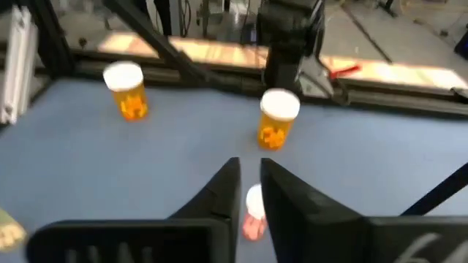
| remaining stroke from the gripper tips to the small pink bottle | 3 in |
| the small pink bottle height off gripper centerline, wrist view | down by 4 in |
